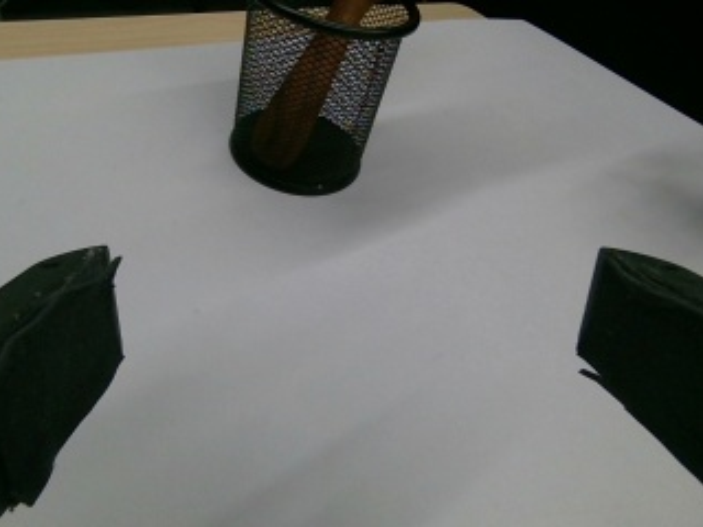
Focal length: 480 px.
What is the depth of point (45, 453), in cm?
6.8
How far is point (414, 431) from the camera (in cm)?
19.4
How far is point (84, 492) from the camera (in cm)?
15.4
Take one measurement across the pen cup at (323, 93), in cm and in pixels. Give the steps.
Actual span ≈ 7.3 cm
Endpoints: (240, 83), (379, 101)
Span in the image = sqrt((379 - 240)^2 + (101 - 83)^2) = 140 px
